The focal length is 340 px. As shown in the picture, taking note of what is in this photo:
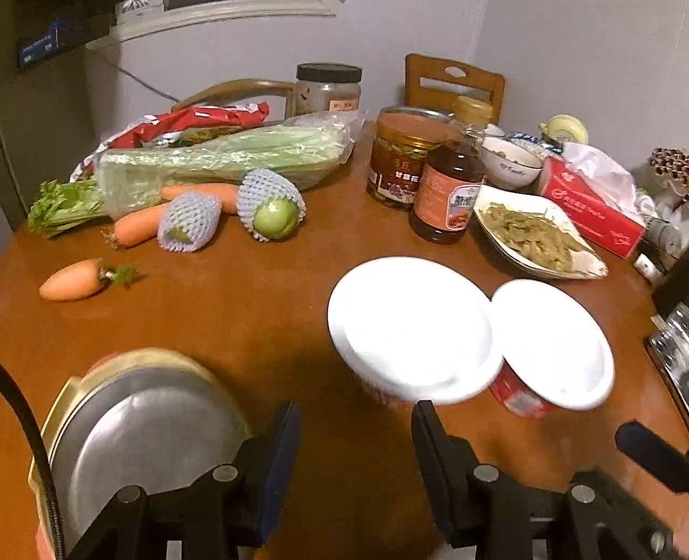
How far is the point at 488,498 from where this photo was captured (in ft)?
0.192

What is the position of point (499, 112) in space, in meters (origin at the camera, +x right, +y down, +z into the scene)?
(0.590, -0.679, 1.092)

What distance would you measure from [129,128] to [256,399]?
1.411 feet

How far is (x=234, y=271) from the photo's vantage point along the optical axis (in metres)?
0.285

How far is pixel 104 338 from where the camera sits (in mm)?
219

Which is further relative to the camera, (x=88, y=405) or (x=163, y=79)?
(x=163, y=79)

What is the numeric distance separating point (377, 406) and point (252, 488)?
14.9 cm

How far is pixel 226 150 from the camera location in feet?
1.024

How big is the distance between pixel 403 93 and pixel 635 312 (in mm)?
1254

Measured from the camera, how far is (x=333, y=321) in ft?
0.615

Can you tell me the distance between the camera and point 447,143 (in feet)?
0.949

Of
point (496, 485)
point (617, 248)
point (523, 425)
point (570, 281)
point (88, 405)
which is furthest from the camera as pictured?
point (617, 248)

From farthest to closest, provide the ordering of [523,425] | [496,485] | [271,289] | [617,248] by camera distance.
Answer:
[617,248]
[271,289]
[523,425]
[496,485]

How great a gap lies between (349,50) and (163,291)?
1225 millimetres

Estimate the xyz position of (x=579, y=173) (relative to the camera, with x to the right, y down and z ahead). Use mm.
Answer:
(342, -171, 388)

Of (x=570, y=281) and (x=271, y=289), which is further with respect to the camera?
(x=570, y=281)

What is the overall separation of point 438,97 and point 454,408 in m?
1.160

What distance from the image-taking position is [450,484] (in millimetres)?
68

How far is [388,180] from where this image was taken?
0.364 metres

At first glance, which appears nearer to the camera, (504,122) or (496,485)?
(496,485)

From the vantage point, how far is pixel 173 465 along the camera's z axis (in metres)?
0.138

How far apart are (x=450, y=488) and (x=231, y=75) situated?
1.347m

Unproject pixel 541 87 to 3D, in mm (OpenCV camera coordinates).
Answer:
(655, -692, 867)
